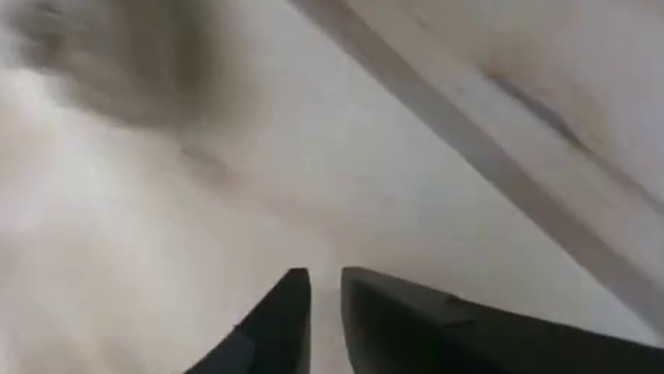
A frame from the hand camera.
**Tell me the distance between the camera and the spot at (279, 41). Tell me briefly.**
Close to 138 mm.

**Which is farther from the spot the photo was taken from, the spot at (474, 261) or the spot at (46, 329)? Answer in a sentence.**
That would be the spot at (46, 329).

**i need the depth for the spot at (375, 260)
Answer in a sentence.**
I'd estimate 123 mm.

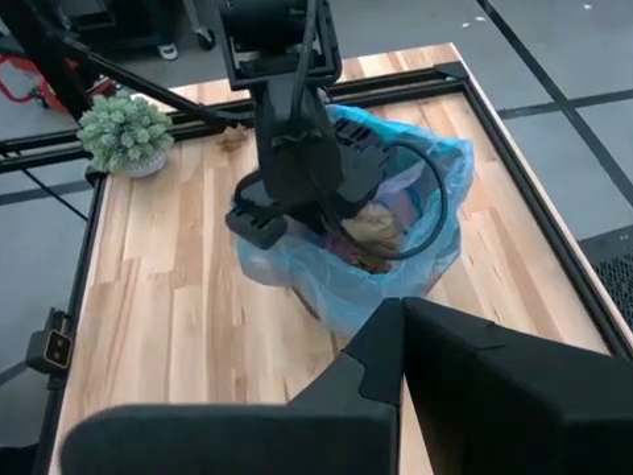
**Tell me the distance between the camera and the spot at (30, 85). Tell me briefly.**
Close to 2531 mm.

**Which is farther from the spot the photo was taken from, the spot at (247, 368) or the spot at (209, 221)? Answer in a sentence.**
That would be the spot at (209, 221).

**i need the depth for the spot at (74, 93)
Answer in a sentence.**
I'd estimate 769 mm.

